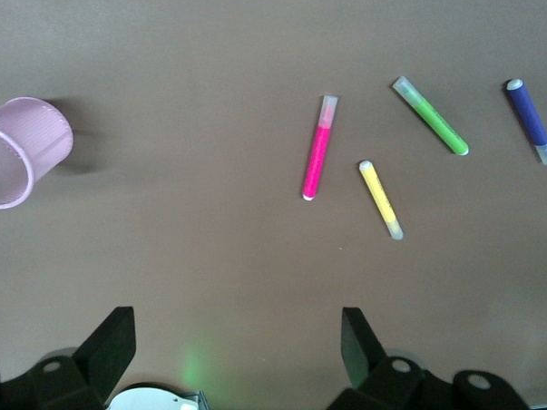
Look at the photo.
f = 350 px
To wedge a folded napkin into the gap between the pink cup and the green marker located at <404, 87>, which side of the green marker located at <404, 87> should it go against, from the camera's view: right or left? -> left
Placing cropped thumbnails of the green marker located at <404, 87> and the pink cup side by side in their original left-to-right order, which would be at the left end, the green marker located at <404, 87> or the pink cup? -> the pink cup
